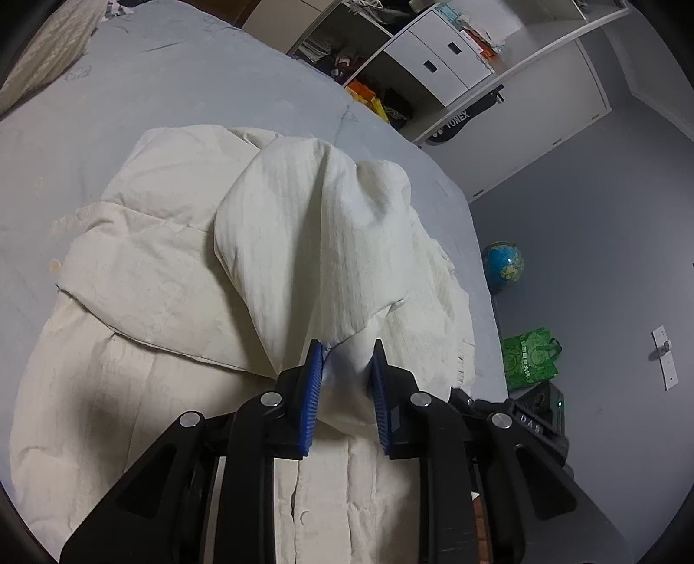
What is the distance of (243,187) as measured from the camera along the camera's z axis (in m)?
0.198

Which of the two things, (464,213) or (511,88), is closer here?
(464,213)

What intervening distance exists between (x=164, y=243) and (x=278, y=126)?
345 millimetres

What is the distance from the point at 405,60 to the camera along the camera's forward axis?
1.016 metres

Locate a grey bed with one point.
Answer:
(174, 79)

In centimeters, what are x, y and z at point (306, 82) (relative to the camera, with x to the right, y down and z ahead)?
(-10.7, -55.1, 57.6)

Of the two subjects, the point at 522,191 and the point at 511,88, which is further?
the point at 522,191

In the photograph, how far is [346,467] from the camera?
19.7cm

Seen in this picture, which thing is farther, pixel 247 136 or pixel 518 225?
pixel 518 225

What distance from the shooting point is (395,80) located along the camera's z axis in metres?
1.451

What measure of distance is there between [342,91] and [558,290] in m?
1.710

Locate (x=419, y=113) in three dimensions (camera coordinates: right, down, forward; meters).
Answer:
(0.490, -1.148, 1.486)

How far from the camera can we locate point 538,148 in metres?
1.692

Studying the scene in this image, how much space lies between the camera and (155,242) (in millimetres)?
163

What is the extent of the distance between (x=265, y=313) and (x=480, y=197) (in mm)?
2609

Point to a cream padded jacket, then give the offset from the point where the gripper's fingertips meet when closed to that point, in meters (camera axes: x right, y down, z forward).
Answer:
[152,303], offset (-0.131, -0.022, 0.019)

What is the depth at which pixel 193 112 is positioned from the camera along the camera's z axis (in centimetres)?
29.3

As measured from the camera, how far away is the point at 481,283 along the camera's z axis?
0.685 metres

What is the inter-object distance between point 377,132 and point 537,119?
1.938m
